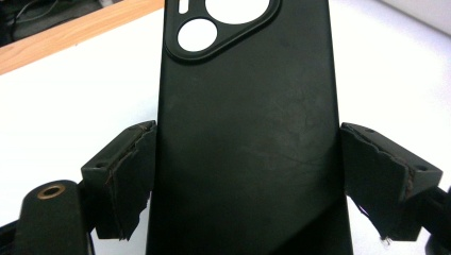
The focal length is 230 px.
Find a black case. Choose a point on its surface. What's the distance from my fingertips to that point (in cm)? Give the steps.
Where the fingertips would meet: at (245, 143), depth ≈ 11.4 cm
Black case: at (248, 196), depth ≈ 8.1 cm
Ahead = object depth − fingertip depth = 8.1 − 11.4 = -3.3 cm
Right of the fingertips ≈ -0.2 cm
Down from the fingertips ≈ 1.7 cm
Distance = √(ahead² + right² + down²) = √((-3.3)² + (-0.2)² + 1.7²) = 3.7 cm
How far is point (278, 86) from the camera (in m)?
0.09
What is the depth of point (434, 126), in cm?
21.0
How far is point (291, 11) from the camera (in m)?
0.10
